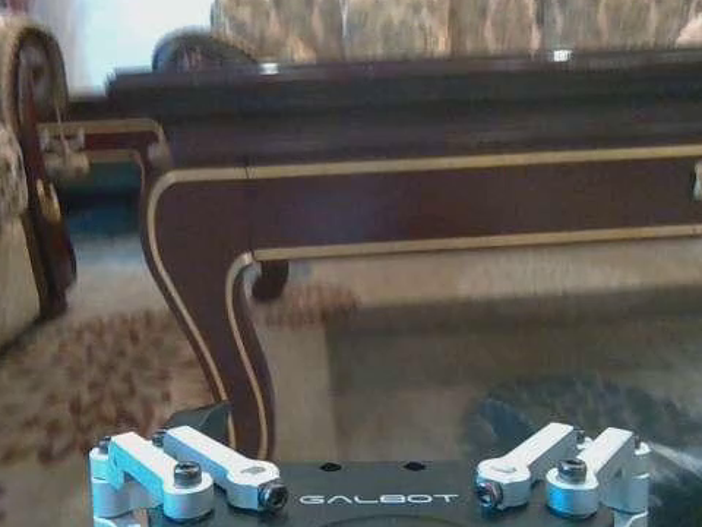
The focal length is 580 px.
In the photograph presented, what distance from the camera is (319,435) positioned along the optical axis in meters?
0.853

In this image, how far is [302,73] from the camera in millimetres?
567

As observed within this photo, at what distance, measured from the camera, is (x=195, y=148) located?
605 millimetres

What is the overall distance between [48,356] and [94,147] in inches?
35.04

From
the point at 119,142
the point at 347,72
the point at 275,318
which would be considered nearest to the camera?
the point at 347,72

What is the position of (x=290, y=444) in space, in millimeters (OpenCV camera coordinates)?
(-89, 265, 834)

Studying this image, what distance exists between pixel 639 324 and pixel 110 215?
2.029 meters

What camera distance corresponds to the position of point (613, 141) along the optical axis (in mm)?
644

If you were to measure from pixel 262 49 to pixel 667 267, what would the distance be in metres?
1.334

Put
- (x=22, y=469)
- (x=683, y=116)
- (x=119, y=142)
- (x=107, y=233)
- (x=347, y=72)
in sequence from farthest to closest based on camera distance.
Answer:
(x=107, y=233), (x=119, y=142), (x=22, y=469), (x=683, y=116), (x=347, y=72)

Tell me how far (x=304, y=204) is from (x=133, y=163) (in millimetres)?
1373

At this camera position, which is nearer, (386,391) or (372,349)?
(386,391)

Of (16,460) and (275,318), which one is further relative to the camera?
(275,318)

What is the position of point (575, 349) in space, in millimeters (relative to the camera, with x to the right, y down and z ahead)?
(425, 163, 1105)

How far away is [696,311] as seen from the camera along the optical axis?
126.5 centimetres

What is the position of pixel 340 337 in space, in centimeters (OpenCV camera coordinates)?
(-2.4, 15.3, 119.2)

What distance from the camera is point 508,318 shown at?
1.259 metres

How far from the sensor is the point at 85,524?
0.681m

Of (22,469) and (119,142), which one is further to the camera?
(119,142)

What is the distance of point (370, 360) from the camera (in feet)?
3.578

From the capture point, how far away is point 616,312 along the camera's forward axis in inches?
50.11

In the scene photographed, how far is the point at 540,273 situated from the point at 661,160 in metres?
0.917

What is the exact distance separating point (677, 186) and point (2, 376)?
45.19 inches
